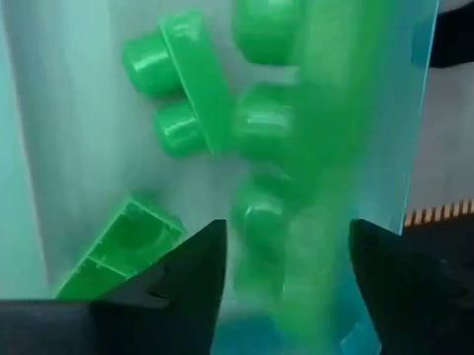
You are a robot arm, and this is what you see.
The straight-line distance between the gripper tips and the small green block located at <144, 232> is 7.6 centimeters.
